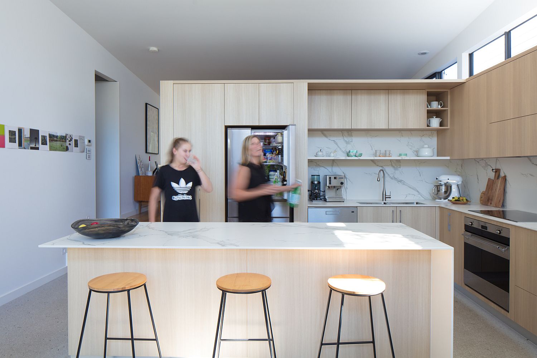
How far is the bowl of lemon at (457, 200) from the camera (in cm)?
394.5
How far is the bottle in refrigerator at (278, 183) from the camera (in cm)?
386.1
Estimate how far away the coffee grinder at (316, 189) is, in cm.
443.4
